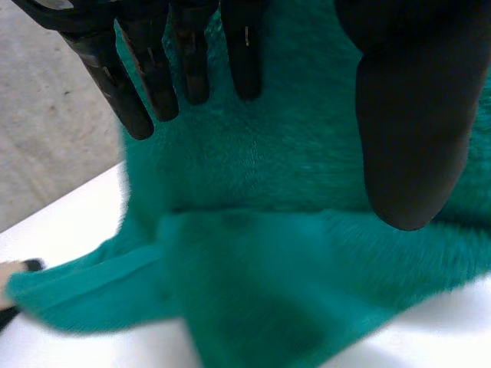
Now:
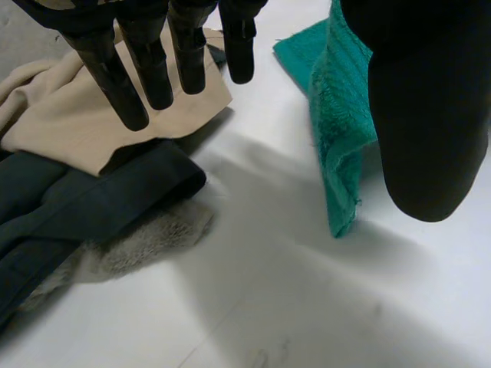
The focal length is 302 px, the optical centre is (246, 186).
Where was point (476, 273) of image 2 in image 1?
out of view
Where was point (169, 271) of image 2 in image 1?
out of view
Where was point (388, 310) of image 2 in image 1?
out of view
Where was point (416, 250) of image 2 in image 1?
out of view
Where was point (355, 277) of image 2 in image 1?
out of view
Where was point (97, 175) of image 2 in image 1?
out of view
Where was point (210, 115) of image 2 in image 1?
out of view
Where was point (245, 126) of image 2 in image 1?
out of view
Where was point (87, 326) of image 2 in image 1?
out of view
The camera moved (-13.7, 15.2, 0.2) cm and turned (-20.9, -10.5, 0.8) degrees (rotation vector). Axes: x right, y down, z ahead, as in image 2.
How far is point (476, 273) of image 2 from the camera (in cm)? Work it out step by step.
Same point in image 1: out of view, so can't triangulate
Depth by eye ≈ 11.9 cm
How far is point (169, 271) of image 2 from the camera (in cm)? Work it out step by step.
Same point in image 1: out of view, so can't triangulate
Depth by eye ≈ 17.5 cm
